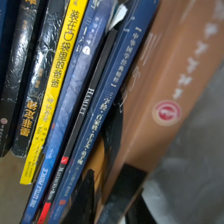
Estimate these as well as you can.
The thick brown book located at (x=167, y=81) is on the left or the right of the end effector?
[A] right
[B] left
[A] right
In the image seen by the wrist camera, must the arm shift upward or downward to aim at the thick brown book located at (x=167, y=81)?
[A] up
[B] down
[A] up
What's the camera depth reading for the thick brown book located at (x=167, y=81)?
[A] 2.9 centimetres
[B] 12.9 centimetres
[C] 7.9 centimetres
[D] 4.8 centimetres
[D] 4.8 centimetres
